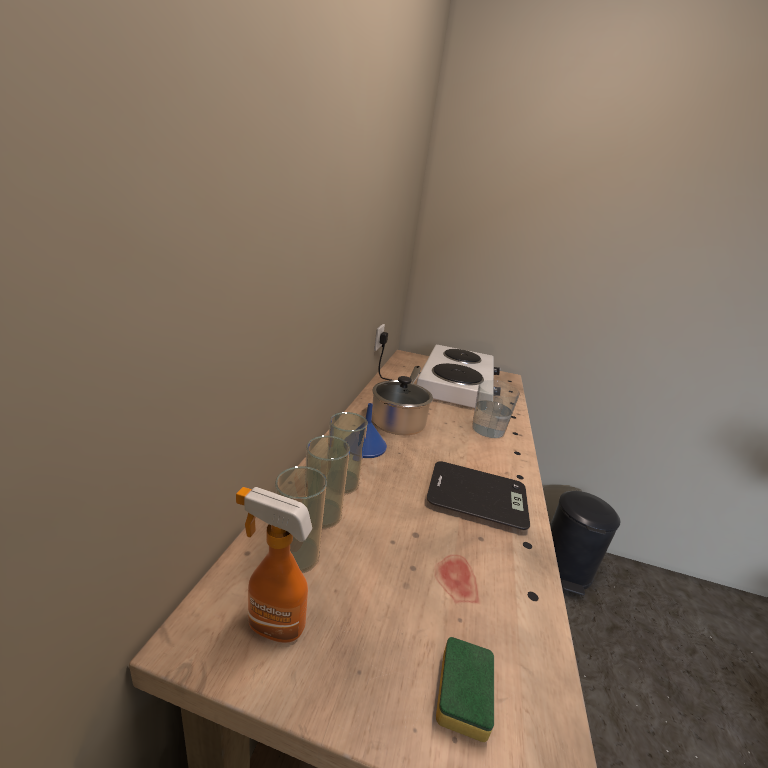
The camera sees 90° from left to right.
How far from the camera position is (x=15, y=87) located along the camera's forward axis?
259mm

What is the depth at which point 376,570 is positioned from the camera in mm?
664

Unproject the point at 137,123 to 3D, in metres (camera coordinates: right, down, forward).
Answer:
(-0.223, -0.235, 0.347)

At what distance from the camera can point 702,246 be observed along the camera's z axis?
1.44 meters

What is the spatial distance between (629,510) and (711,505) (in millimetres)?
330

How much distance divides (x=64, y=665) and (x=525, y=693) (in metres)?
0.55

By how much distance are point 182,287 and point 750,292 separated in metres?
1.92

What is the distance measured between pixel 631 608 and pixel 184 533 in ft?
6.37

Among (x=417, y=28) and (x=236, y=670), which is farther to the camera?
(x=417, y=28)

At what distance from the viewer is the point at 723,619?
66.72 inches

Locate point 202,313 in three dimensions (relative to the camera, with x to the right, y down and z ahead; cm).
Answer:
(-22.9, -8.9, 48.4)

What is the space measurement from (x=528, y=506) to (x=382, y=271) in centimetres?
83.8

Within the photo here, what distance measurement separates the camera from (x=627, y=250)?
1.50m

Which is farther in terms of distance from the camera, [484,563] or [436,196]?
[436,196]

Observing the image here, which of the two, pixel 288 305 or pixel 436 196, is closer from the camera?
pixel 288 305

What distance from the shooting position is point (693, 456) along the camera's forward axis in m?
1.71

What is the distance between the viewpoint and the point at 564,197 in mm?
1496

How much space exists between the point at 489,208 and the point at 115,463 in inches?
62.60

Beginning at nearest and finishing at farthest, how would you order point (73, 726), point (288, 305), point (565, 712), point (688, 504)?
point (73, 726), point (565, 712), point (288, 305), point (688, 504)

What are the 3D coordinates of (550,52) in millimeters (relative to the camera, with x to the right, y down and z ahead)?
(588, -1171, 1357)

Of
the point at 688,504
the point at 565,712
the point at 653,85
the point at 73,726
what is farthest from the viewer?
the point at 688,504

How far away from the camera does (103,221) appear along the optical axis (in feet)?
1.10

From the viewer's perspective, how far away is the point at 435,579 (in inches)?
26.10
